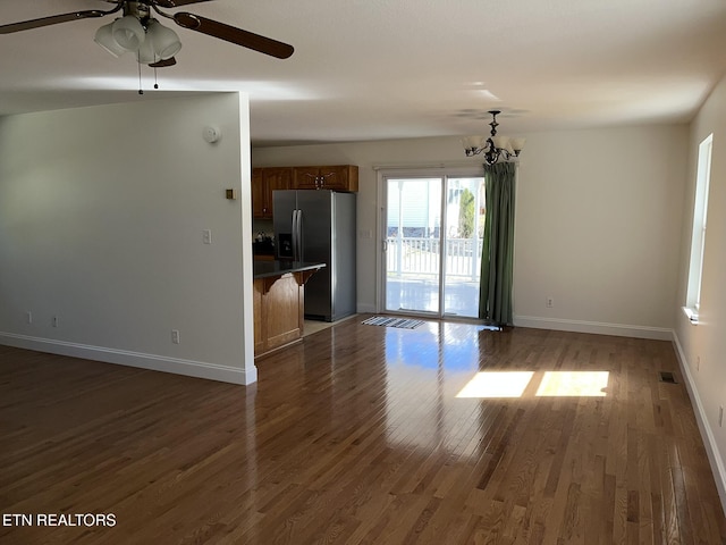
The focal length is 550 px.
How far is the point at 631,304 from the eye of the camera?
6.25m

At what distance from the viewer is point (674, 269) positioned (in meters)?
6.03

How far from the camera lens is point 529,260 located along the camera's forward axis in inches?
264

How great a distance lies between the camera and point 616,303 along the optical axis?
20.7 ft

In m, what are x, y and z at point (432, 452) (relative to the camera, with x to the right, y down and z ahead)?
(0.41, 1.06, 3.24)

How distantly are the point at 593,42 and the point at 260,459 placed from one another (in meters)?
2.91

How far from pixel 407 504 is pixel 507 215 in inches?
183

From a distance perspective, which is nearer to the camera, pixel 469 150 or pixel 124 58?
pixel 124 58

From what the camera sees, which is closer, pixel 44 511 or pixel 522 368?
pixel 44 511

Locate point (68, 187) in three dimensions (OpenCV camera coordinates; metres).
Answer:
(-2.80, -0.80, 5.21)

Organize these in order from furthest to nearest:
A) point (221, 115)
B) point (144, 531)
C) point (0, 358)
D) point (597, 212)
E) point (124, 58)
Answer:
1. point (597, 212)
2. point (0, 358)
3. point (221, 115)
4. point (124, 58)
5. point (144, 531)

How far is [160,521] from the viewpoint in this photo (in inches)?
98.7

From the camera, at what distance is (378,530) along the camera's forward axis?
245cm

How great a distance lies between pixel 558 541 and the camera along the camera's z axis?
93.4 inches

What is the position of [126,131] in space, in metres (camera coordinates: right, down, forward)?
(-2.08, -1.24, 4.83)

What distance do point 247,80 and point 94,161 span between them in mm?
2076

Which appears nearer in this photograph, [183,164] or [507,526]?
[507,526]

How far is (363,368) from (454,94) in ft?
8.11

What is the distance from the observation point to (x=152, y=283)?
487cm

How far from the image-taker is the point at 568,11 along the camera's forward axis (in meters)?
2.43

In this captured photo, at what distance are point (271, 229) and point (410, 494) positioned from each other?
5923 mm

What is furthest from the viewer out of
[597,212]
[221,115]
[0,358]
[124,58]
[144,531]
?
[597,212]

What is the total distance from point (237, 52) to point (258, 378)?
2.67 m
